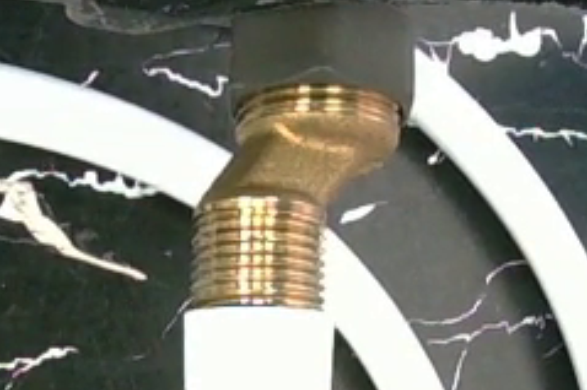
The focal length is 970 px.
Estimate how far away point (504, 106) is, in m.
0.254
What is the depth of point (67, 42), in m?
0.200
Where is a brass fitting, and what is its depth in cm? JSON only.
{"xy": [305, 136], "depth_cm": 13.9}
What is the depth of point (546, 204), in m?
0.243
